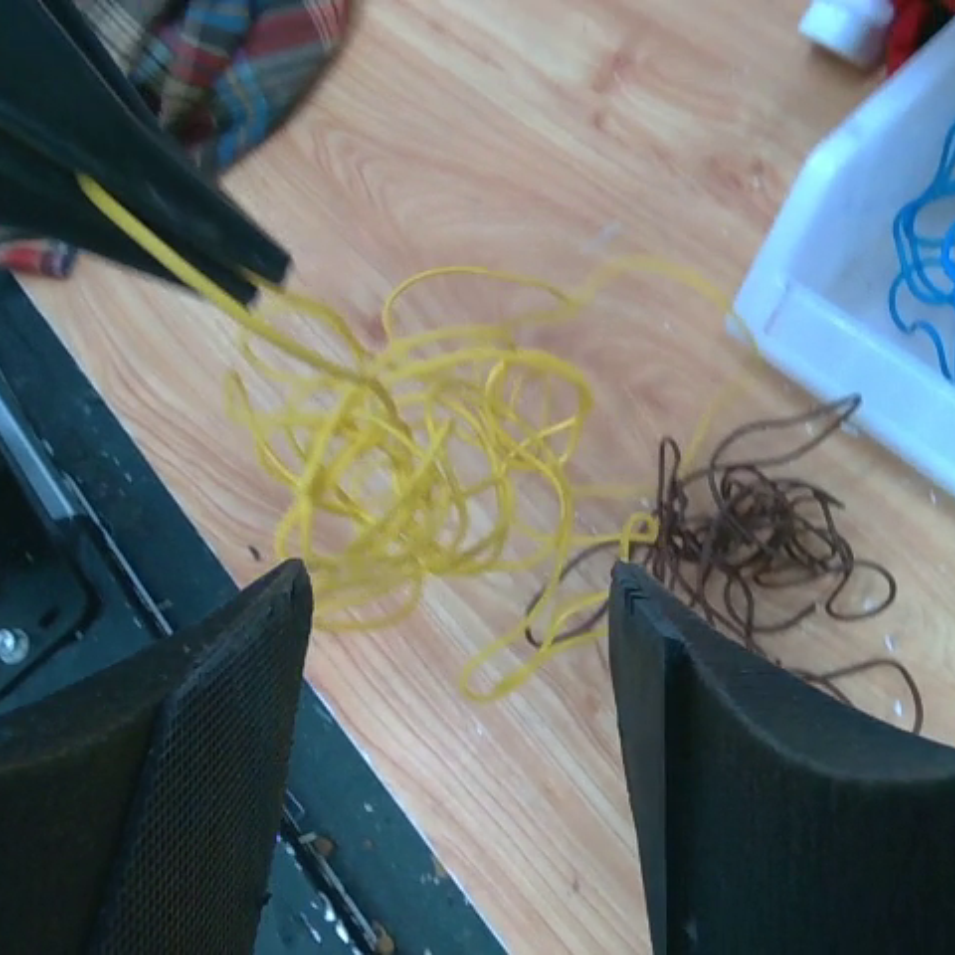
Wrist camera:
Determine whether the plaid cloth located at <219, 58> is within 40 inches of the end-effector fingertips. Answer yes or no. yes
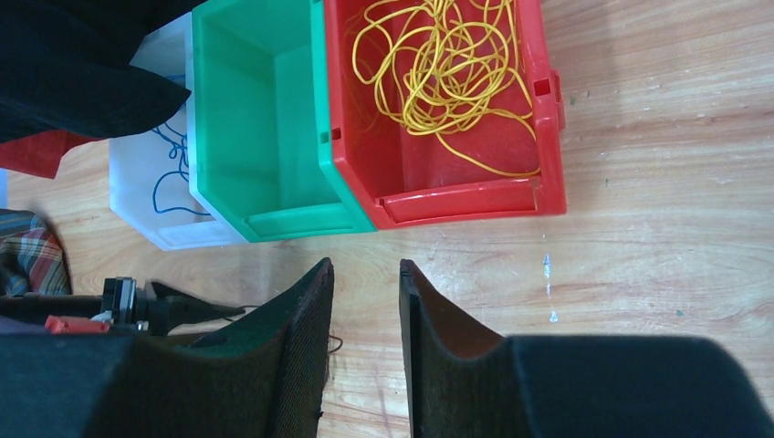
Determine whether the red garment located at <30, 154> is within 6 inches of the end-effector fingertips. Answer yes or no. no
